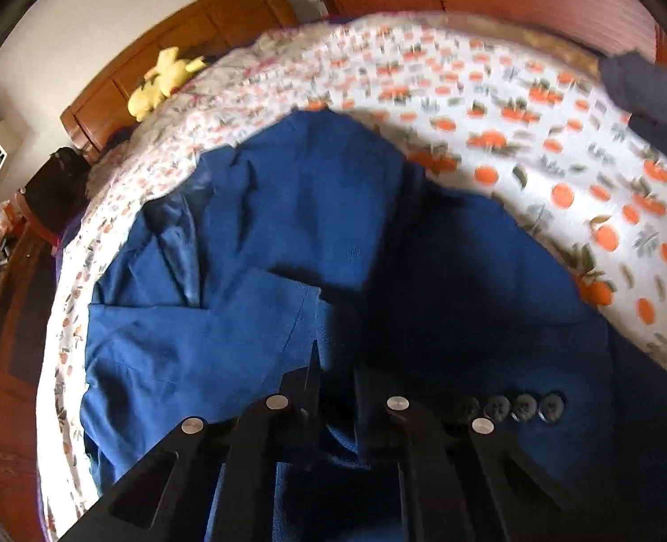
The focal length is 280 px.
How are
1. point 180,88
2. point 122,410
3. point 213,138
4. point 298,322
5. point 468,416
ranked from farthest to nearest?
point 180,88, point 213,138, point 122,410, point 298,322, point 468,416

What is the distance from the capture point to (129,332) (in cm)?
22.0

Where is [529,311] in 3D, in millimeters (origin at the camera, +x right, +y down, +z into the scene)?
(107, 21, 121)

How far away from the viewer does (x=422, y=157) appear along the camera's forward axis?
227mm

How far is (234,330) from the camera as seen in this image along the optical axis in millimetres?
173

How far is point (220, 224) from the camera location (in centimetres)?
26.2

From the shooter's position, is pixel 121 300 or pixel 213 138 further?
pixel 213 138

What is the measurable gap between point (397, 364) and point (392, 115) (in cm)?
28.3

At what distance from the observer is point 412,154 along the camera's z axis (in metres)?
0.23

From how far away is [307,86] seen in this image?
0.43 meters

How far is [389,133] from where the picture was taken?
0.27m

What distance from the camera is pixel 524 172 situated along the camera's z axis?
7.00 inches

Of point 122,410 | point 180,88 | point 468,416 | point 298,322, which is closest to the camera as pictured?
point 468,416

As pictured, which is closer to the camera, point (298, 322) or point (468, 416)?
point (468, 416)

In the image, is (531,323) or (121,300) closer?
(531,323)

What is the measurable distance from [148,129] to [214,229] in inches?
45.37

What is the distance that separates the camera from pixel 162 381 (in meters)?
0.19

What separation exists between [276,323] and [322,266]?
0.146 feet

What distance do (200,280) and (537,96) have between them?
43.1cm

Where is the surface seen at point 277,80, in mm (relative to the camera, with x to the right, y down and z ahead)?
(-133, -453, 530)

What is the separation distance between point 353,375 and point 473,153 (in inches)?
8.67

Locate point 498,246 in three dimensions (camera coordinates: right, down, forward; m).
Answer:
(0.101, -0.016, 0.147)

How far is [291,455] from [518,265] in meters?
0.15
